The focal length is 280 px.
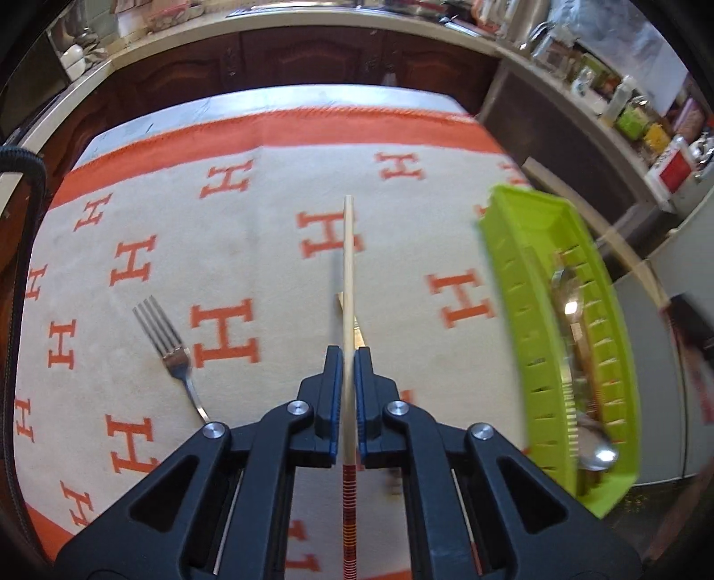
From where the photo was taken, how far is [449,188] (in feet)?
0.846

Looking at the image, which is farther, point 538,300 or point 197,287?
point 197,287

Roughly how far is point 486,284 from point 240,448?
208 mm

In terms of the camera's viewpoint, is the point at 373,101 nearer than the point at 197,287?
No

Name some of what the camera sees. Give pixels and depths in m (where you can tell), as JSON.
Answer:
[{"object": "fork", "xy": [168, 348], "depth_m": 0.152}, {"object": "chopstick", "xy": [347, 277]}, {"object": "cloth", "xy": [250, 268], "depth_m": 0.188}]

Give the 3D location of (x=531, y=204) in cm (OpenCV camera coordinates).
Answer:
(17.8, -7.4, 21.9)

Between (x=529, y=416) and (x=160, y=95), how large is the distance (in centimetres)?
90.6

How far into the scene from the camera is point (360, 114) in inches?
12.22

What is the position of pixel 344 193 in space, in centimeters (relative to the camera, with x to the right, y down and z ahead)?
(-0.5, -7.6, 23.4)

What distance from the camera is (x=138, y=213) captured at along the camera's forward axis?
20.0 centimetres

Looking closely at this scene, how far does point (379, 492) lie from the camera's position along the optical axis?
0.128 meters

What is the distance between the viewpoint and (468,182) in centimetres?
26.9

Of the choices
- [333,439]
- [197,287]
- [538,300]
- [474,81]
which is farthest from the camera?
[474,81]

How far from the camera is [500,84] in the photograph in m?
0.586

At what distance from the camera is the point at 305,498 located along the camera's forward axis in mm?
121

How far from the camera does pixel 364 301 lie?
18.7 cm

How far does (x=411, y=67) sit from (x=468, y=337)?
30.27 inches

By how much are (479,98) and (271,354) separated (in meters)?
0.980
